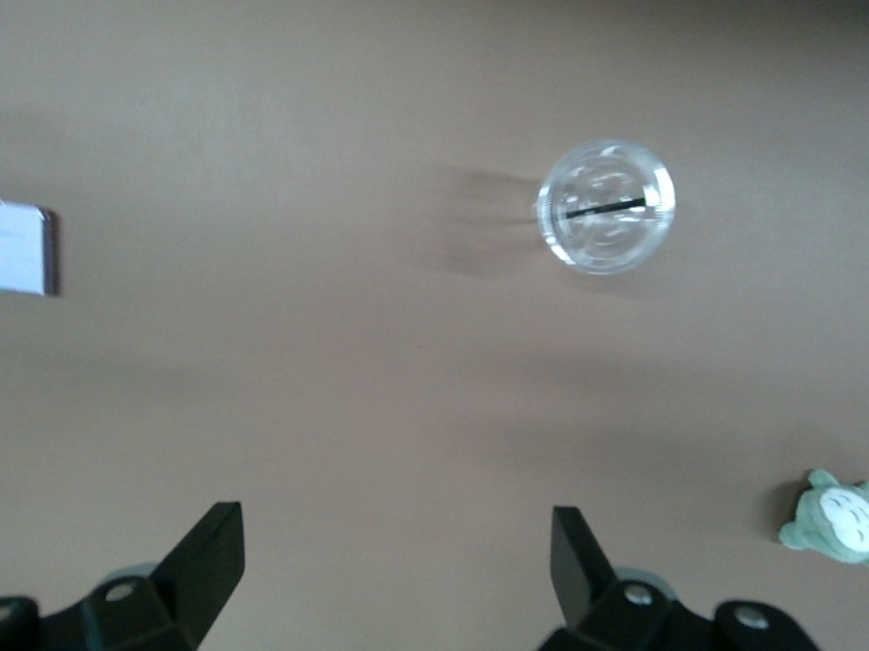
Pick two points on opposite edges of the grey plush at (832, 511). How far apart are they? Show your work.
Real size ≈ 7.8 cm
Edges: (822, 554), (840, 483)
Apparent size = √((840 − 822)² + (554 − 483)²) = 73 px
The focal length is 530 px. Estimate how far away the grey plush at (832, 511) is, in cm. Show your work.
Distance = focal length × real size ÷ apparent size = 530 × 7.8 ÷ 73 = 56.6 cm
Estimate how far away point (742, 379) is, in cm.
55.9
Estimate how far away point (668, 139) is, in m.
0.51
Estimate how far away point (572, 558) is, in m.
0.12
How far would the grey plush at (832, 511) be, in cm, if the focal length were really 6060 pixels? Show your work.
Distance = focal length × real size ÷ apparent size = 6060 × 7.8 ÷ 73 = 647.5 cm
